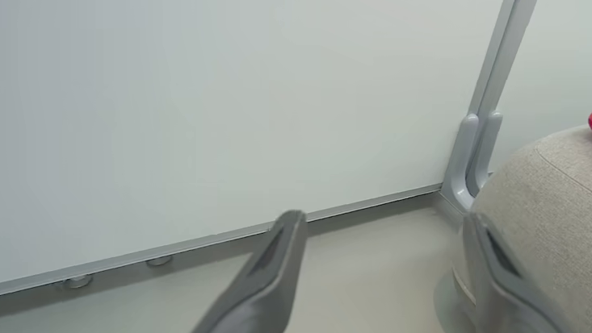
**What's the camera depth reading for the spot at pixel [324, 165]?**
64.7 centimeters

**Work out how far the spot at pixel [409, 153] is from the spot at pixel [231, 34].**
37.9 centimeters

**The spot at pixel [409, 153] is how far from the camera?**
70.8 centimeters

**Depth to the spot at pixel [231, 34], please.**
49.0 centimeters

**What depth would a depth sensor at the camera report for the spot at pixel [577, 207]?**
35.8 centimeters

